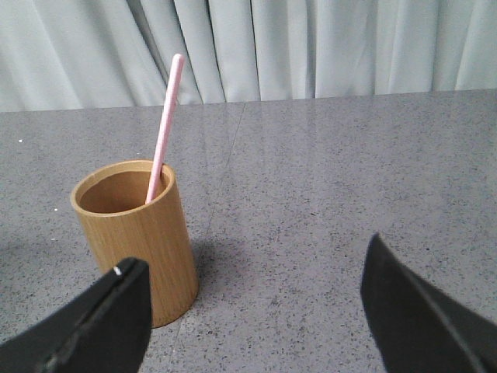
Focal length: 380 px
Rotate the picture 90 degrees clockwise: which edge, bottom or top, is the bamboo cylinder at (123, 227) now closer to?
top

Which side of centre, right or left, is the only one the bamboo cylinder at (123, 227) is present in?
left

